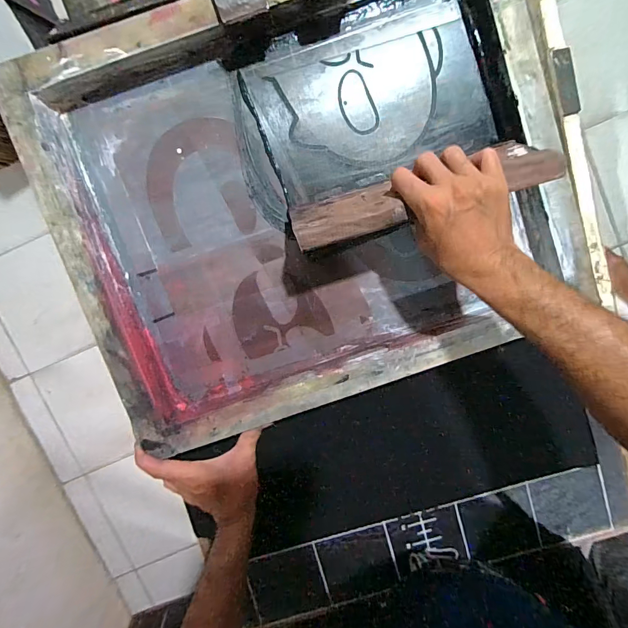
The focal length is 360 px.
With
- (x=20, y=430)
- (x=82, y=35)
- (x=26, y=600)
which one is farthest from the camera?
(x=20, y=430)

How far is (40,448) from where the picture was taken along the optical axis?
1.398m

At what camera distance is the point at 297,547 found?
0.519m

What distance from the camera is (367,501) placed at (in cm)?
53.4

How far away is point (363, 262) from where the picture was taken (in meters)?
0.448

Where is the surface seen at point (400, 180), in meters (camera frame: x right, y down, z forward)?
(0.080, -0.124, 0.318)

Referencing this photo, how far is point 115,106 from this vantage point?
1.367ft

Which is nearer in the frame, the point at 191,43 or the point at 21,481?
the point at 191,43

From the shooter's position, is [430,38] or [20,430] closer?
[430,38]

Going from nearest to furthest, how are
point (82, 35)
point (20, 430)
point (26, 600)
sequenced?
point (82, 35), point (26, 600), point (20, 430)

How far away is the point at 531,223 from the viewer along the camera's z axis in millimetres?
426

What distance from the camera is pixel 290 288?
460 millimetres

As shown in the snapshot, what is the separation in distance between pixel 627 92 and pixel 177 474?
5.176 feet

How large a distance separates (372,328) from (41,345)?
1401 mm

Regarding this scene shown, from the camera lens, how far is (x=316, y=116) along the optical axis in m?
0.415

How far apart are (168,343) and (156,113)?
0.918ft

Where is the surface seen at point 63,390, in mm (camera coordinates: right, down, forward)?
(-913, 266, 1413)

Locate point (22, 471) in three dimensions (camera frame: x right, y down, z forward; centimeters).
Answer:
(-97.1, 51.1, 132.8)

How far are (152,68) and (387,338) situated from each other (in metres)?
0.424

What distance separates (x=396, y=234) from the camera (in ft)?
1.430

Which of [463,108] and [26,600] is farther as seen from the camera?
[26,600]

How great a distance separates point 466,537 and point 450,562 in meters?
0.039

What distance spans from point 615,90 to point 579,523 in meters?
1.281
